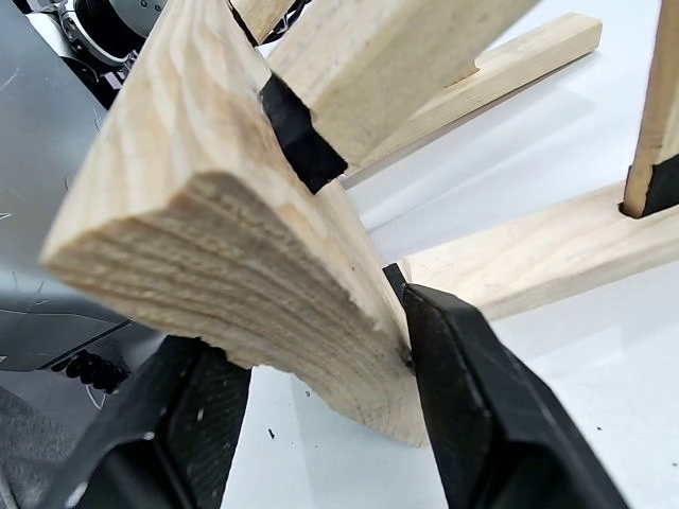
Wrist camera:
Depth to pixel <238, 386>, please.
7.2 cm
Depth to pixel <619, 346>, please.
12.1 cm
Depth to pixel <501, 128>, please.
21.8 cm
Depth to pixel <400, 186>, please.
22.6 cm
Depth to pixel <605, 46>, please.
22.5 cm
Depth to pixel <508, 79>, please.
22.5 cm
